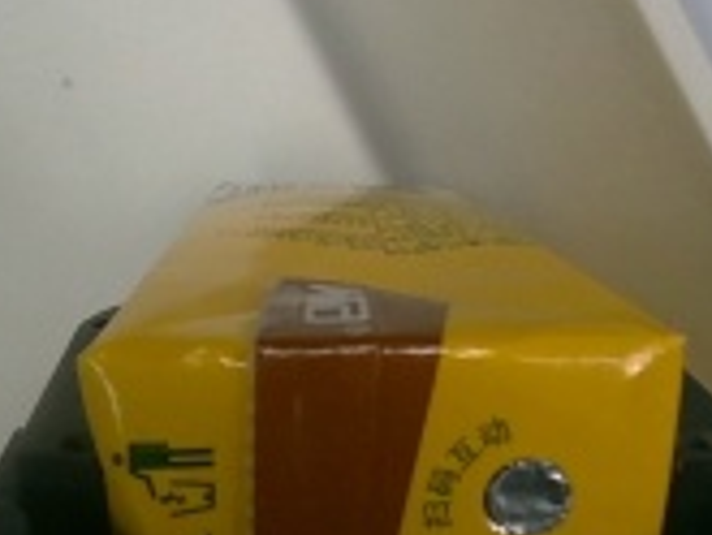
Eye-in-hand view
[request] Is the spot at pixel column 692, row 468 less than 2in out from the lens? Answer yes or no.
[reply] No.
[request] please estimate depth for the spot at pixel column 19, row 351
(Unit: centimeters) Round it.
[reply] 17cm.
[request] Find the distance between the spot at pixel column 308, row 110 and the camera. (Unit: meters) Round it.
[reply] 0.19m.
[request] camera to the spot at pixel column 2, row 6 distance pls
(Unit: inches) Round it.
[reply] 7in.
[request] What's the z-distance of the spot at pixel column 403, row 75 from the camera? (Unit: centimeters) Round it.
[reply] 19cm.
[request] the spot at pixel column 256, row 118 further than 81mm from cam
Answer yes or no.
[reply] Yes.
